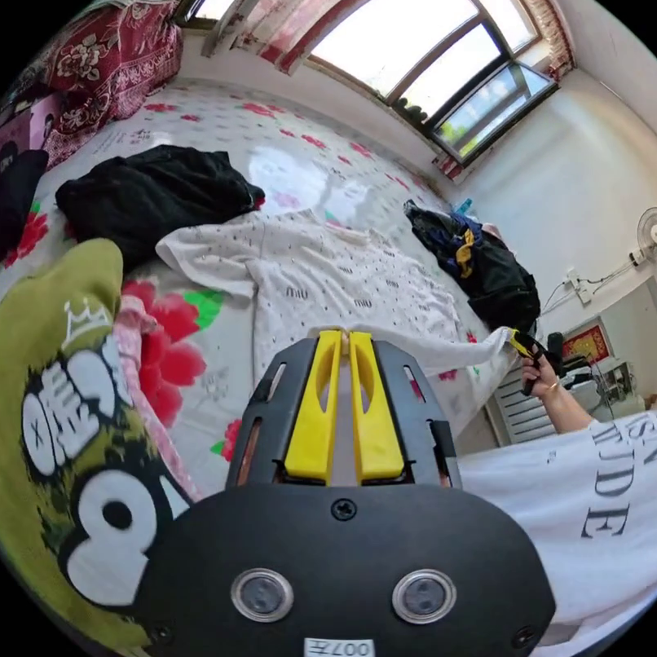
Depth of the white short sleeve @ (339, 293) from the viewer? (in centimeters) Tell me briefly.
I'd say 57.0 cm.
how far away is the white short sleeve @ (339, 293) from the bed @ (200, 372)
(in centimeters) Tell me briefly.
About 36.7 cm apart.
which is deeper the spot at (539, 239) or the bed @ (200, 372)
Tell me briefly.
It would be the spot at (539, 239).
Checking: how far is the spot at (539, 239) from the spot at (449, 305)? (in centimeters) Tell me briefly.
Roughly 205.0 cm.
